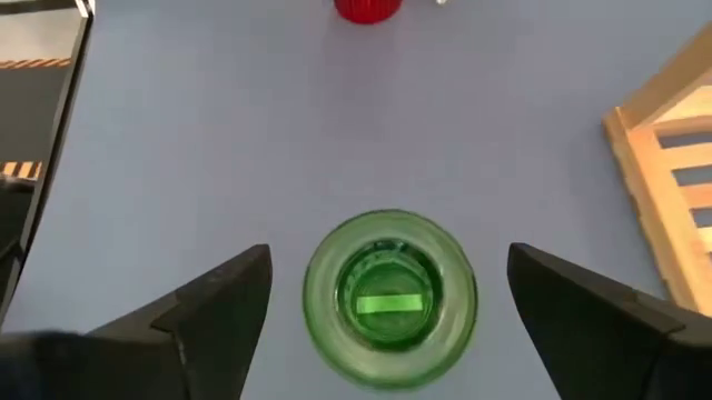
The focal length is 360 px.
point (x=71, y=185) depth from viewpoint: 28 centimeters
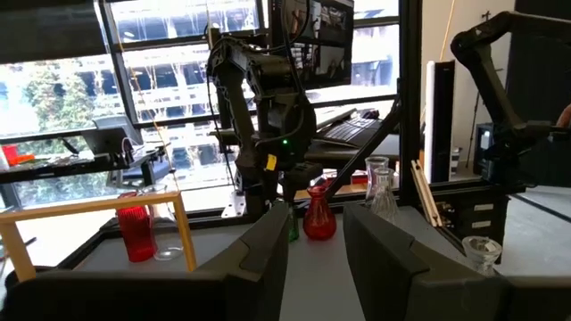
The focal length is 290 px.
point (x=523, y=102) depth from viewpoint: 251 centimeters
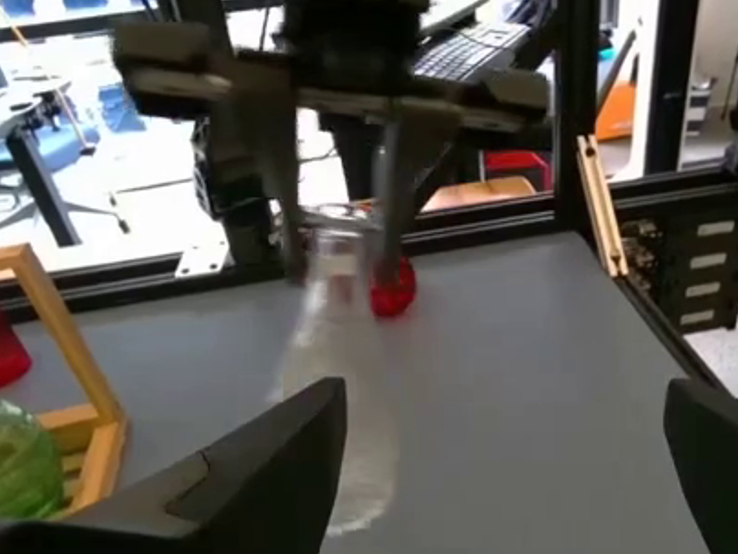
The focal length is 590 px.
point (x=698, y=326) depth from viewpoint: 73 centimeters
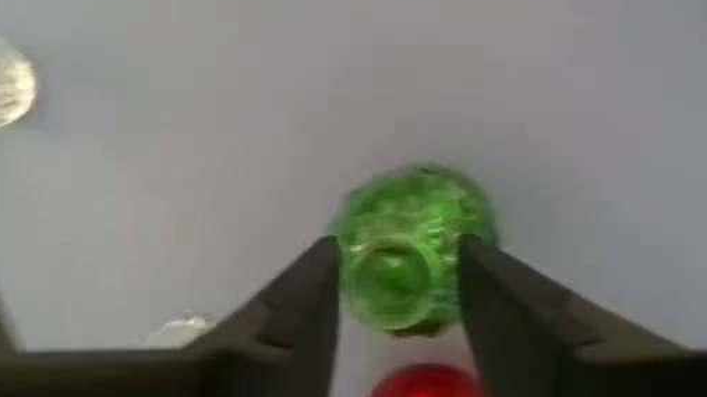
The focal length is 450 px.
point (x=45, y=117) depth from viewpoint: 26 centimeters
